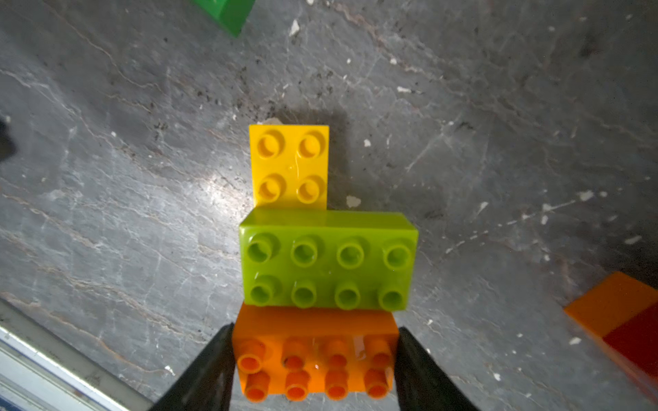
### Does the end effector need a leftward or rightward shift to align with the yellow brick at [289, 149]?
left

### Which way, up or down in the wrist camera picture, should the jaws move so they point straight at the yellow brick at [289, 149]?
up

### Vertically, in the gripper's view, how far is the green brick at [318, 257] from the jaws' center line?
up: 1.3 inches

### What's the spacing between the jaw tips and the orange brick at [312, 350]?
about 0.4 inches

### From the fingertips, how far forward (along the gripper axis) is the green brick at [318, 257]?
about 0.2 inches

